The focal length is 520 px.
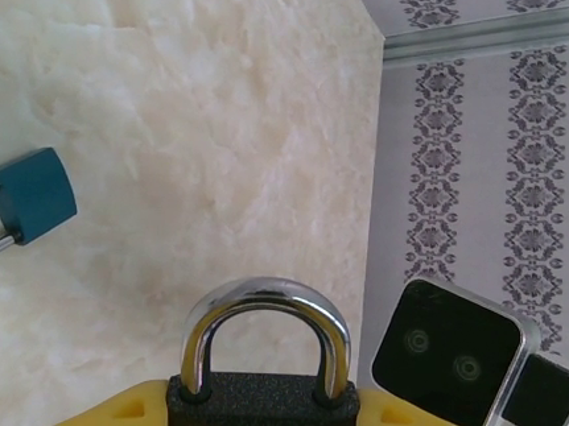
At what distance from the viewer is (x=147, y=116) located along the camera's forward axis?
0.329m

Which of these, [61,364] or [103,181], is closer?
[61,364]

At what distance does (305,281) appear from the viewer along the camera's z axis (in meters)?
0.547

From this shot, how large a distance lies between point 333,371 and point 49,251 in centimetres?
22.3

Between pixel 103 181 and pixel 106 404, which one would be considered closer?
pixel 106 404

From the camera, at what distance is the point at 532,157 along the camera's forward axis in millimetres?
729

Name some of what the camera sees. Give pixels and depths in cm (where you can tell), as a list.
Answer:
- chrome shackle (264, 318)
- blue padlock (16, 202): 23.0 cm

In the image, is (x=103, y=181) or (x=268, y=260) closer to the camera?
(x=103, y=181)

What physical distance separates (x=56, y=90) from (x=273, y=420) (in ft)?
0.794

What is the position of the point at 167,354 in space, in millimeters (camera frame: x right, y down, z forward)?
(-80, 96, 346)

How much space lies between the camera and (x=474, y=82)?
30.96 inches

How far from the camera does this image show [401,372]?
180 mm

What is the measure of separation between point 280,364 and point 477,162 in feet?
1.450

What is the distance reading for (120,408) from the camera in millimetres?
80

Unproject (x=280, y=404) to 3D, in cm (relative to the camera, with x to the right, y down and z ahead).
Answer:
(-0.1, 3.1, 8.2)

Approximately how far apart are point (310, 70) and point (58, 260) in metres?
0.369

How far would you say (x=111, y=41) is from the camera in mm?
302

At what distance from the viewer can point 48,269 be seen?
261 mm
